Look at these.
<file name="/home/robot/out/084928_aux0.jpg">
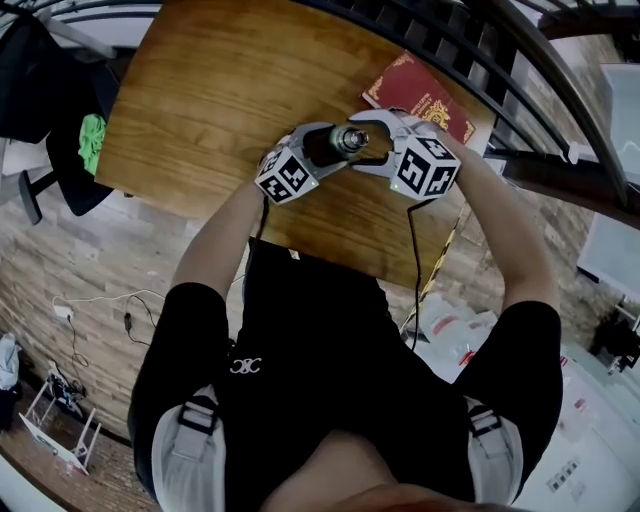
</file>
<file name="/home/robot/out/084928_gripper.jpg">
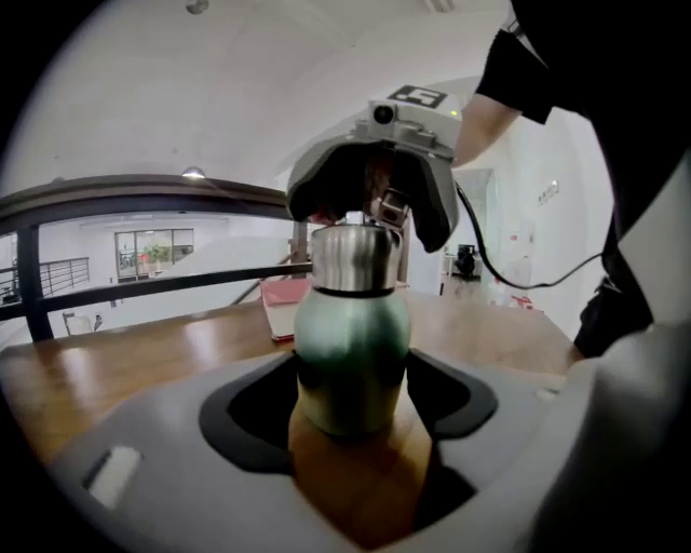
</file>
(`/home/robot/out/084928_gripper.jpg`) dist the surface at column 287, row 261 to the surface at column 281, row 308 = 6.9ft
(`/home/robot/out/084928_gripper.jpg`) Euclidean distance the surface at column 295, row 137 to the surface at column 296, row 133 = 0.2ft
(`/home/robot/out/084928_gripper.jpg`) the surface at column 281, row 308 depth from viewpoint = 0.6ft
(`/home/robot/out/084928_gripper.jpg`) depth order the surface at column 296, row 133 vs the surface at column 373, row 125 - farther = the surface at column 296, row 133
